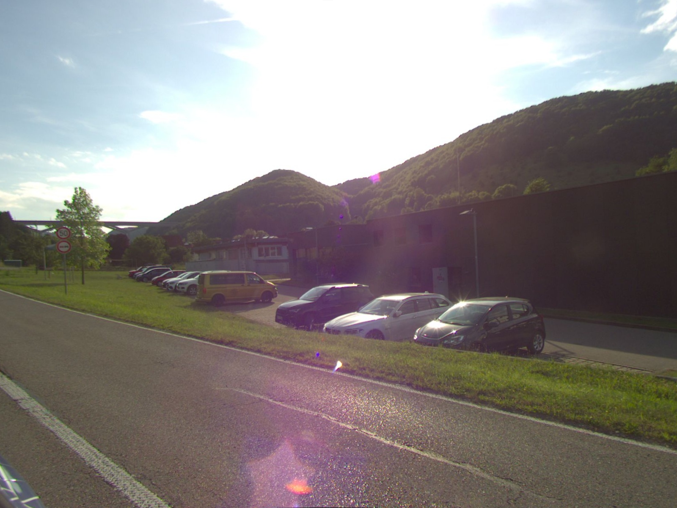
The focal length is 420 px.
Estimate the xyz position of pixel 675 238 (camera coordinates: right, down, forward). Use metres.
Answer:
(13.08, -0.60, 16.61)

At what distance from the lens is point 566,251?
20249 millimetres

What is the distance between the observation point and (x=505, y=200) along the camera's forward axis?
22.8 m

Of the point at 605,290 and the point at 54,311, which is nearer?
the point at 54,311

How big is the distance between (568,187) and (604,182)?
4.96ft

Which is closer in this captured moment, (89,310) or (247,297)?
(89,310)

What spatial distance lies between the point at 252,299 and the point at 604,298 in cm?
1803

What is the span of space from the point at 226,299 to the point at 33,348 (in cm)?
1727

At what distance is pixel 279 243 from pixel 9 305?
162ft

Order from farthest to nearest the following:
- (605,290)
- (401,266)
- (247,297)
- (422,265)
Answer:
(401,266)
(422,265)
(247,297)
(605,290)

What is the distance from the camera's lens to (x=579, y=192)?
19582 millimetres

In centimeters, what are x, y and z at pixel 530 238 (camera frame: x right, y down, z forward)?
(984, -78, 2182)

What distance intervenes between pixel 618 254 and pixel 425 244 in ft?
38.5

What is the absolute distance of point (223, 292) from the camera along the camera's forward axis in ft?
79.5

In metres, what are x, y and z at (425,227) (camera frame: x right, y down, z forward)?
(5.92, -1.76, 28.74)

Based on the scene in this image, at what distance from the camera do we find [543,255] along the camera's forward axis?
69.6 feet

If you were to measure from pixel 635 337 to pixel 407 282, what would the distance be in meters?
17.0

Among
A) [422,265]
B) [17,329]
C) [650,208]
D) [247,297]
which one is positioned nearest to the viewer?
[17,329]

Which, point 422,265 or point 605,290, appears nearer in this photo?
point 605,290

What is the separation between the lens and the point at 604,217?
18.8 m

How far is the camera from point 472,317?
12.1 m

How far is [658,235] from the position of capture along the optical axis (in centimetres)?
1708

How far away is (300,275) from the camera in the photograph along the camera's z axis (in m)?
38.3
